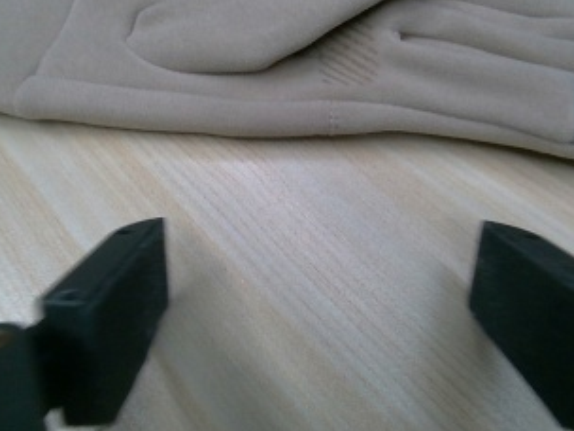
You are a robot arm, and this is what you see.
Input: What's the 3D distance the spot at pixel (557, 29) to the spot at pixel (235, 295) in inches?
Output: 5.5 inches.
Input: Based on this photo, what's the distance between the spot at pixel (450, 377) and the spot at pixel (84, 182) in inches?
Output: 4.4 inches.
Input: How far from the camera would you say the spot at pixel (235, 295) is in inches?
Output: 4.1 inches.
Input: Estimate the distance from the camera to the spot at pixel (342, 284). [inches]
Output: 4.2 inches.
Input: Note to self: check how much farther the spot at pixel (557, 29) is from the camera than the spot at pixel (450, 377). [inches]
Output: 1.7 inches.
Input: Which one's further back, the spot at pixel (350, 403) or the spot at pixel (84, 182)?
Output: The spot at pixel (84, 182).
